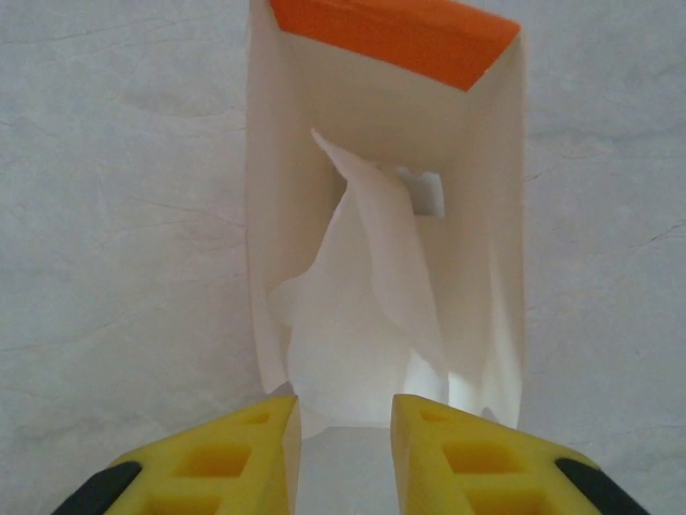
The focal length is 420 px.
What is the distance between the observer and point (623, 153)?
0.22 metres

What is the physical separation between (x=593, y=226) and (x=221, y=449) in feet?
0.70

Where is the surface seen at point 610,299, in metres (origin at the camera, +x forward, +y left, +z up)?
(0.214, -0.139, -0.021)

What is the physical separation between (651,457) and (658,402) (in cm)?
2.7

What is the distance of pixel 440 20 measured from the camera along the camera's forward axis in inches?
3.06

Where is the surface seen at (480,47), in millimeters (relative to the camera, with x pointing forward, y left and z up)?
(80, -27, 40)

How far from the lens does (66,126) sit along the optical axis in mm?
199

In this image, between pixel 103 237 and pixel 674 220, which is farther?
pixel 674 220

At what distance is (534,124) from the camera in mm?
216

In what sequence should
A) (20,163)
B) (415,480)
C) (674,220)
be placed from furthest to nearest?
(674,220) > (20,163) > (415,480)

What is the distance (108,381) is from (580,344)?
229 mm

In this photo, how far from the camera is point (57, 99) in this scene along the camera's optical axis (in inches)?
7.86

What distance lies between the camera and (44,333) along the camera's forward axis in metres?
0.19

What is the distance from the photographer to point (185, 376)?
0.20 m

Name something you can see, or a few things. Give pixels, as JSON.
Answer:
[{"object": "white paper pouch", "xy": [482, 246]}, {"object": "open box", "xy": [267, 215]}]

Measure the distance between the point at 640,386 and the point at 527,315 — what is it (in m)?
0.07

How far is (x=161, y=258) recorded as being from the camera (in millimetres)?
199
